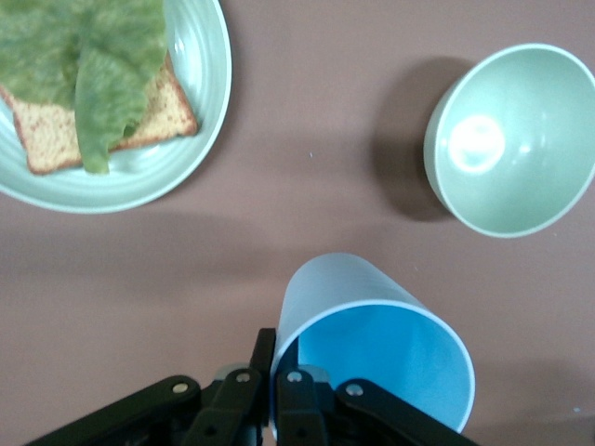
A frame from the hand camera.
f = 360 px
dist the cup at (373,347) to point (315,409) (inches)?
roughly 4.3 in
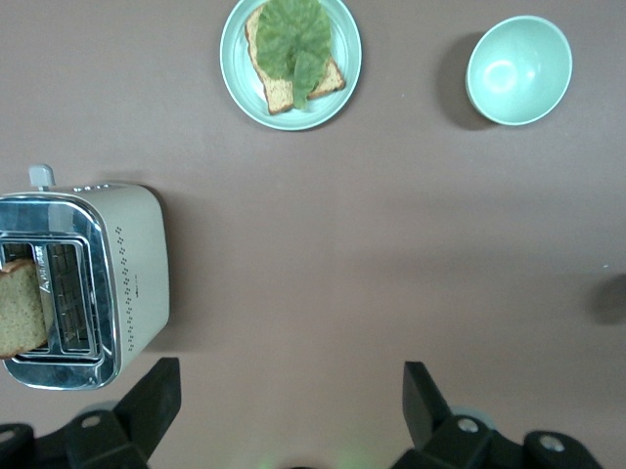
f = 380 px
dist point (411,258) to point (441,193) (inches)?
roughly 4.4 in
